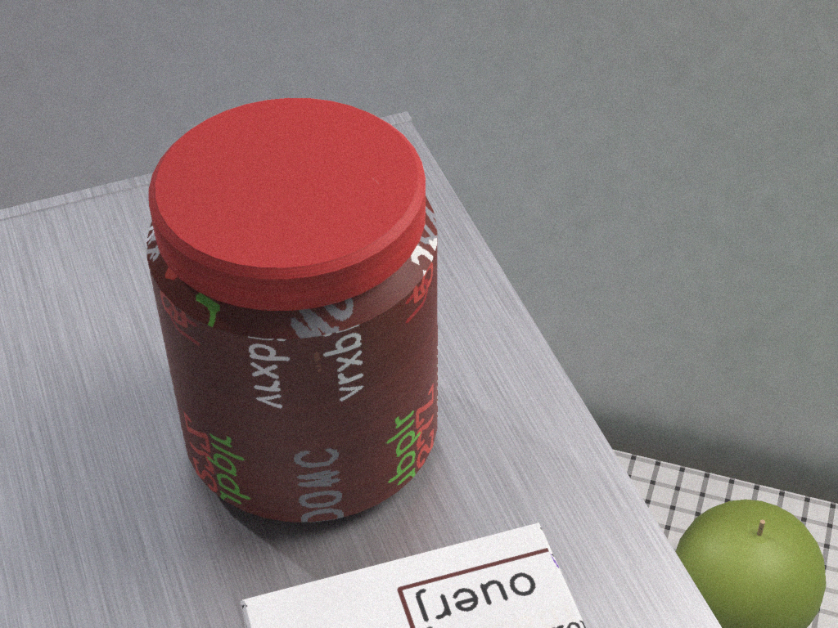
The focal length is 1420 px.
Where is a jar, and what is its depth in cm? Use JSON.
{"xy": [298, 306], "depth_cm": 35.3}
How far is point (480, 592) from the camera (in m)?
0.318
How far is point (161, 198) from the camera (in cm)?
36.5
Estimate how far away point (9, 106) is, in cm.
81.9
